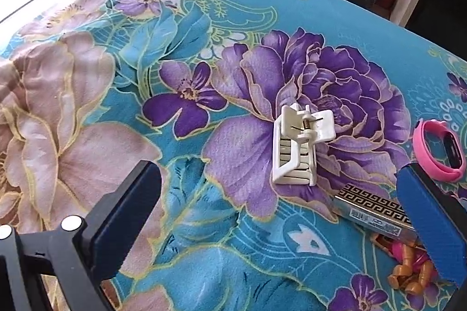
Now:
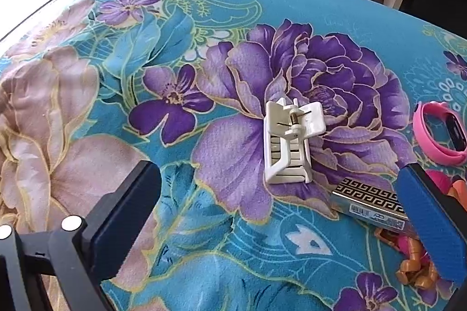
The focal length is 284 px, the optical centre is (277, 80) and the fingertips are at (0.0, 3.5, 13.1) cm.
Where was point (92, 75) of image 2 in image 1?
[108, 63]
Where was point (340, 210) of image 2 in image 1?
[340, 214]
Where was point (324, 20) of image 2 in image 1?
[336, 33]
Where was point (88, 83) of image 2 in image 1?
[104, 70]
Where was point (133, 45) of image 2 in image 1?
[150, 38]
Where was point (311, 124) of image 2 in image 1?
[320, 130]
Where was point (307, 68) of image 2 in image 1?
[317, 77]
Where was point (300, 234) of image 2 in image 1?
[302, 234]
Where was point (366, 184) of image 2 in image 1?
[367, 191]
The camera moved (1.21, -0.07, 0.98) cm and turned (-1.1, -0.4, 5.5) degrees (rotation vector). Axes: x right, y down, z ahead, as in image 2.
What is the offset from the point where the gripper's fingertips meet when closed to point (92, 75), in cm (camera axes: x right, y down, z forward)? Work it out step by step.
Same point in image 1: (108, 63)
Lens distortion: too large to triangulate
Depth: about 20.5 cm
Right of the camera: about -15.7 cm
Down from the camera: about -0.4 cm
Offset = (right, down, depth) - fingertips = (-15.7, -0.4, 20.5) - (0.0, 3.5, 13.1) = (-15.7, -3.9, 7.4) cm
If I closed now, would that point be between the fingertips? no
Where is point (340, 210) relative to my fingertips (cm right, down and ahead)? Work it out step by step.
Same point in image 1: (340, 214)
Lens distortion: too large to triangulate
Depth: about 16.8 cm
Right of the camera: about 4.1 cm
Down from the camera: about 8.5 cm
Offset = (right, down, depth) - fingertips = (4.1, 8.5, 16.8) - (0.0, 3.5, 13.1) = (4.1, 5.0, 3.7) cm
If I closed now, would that point be between the fingertips? no
